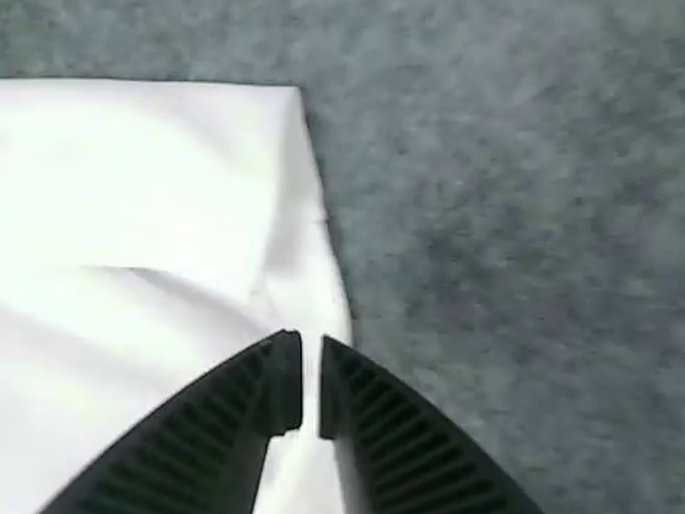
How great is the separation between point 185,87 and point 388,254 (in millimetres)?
72

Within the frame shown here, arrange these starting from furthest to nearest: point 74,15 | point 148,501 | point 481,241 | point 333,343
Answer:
point 481,241
point 74,15
point 333,343
point 148,501

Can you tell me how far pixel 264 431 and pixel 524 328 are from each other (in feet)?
0.35

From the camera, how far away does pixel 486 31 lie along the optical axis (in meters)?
0.19

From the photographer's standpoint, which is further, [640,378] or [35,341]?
[640,378]

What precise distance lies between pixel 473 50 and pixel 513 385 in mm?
100

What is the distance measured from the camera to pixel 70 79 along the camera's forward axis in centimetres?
17.2

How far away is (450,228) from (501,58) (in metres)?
0.05

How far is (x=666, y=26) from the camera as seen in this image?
194 millimetres

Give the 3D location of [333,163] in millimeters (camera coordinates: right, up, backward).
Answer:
(-3, 26, -183)

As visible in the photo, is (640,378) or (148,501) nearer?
(148,501)

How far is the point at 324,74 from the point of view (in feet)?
0.59

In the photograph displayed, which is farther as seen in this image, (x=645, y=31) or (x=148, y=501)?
(x=645, y=31)

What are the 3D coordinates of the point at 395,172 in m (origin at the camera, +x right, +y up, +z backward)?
(0.015, 0.024, -0.186)

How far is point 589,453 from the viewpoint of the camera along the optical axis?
0.666ft

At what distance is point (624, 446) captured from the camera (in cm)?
20.4

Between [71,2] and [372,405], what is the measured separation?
0.433ft

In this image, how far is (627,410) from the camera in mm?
203

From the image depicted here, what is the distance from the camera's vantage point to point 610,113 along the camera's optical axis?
0.19 m

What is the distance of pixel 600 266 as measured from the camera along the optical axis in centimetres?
19.8

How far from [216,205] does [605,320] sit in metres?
0.12

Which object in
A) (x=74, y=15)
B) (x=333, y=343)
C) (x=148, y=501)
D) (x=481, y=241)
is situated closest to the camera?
(x=148, y=501)

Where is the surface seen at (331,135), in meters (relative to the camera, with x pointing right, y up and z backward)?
(-0.003, 0.034, -0.183)
